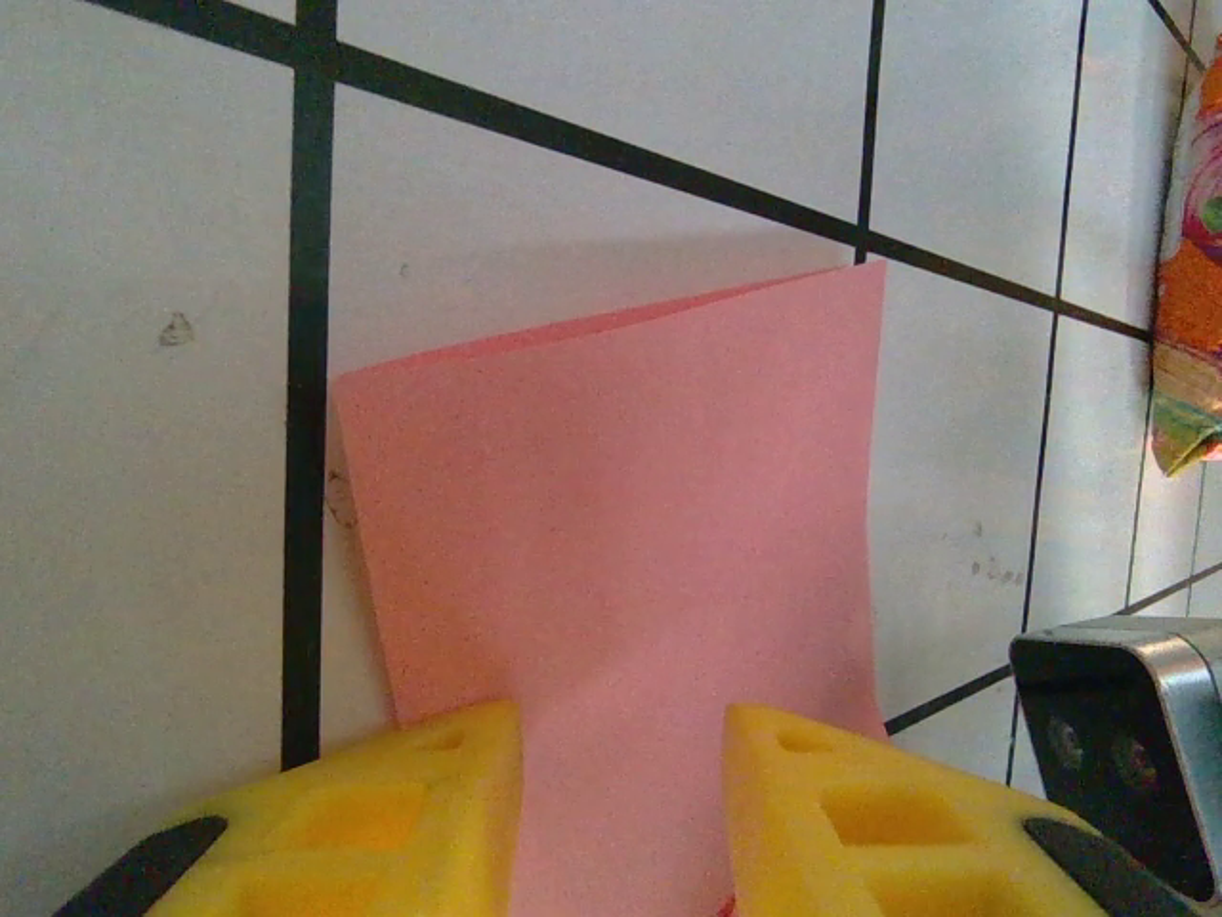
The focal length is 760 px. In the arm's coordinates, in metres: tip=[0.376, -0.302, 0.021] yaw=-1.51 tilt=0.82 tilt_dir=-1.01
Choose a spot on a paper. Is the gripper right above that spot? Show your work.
Paper: at (631, 516)
Going straight down, the gripper lands at: (568, 713)
Error right in the image ≈ 0.012 m
Error up in the image ≈ 0.025 m
Image right, in the arm's axes = (cos(yaw), sin(yaw)) = (cos(-1.51), sin(-1.51)) = (0.061, -0.998)
Image up, in the arm's axes = (-sin(yaw), cos(yaw)) = (0.998, 0.061)
Move = error right × image right + error up × image up = 0.012 × (0.061, -0.998) + 0.025 × (0.998, 0.061) = (0.026, -0.010) m
Target = tip + move = (0.376, -0.302) + (0.026, -0.010) = (0.402, -0.312) m
Distance to move = √(0.026² + (-0.010)²) = 0.028 m
Lined up (within 0.02 m)? 0.028 ≥ 0.02, so no
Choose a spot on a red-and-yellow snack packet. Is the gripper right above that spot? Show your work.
Red-and-yellow snack packet: at (1188, 287)
Going straight down, the gripper lands at: (568, 713)
Error right in the image ≈ 0.254 m
Error up in the image ≈ 0.076 m
Image right, in the arm's axes = (cos(yaw), sin(yaw)) = (cos(-1.51), sin(-1.51)) = (0.061, -0.998)
Image up, in the arm's axes = (-sin(yaw), cos(yaw)) = (0.998, 0.061)
Move = error right × image right + error up × image up = 0.254 × (0.061, -0.998) + 0.076 × (0.998, 0.061) = (0.091, -0.249) m
Target = tip + move = (0.376, -0.302) + (0.091, -0.249) = (0.467, -0.551) m
Distance to move = √(0.091² + (-0.249)²) = 0.265 m
Lined up (within 0.02 m)? 0.265 ≥ 0.02, so no
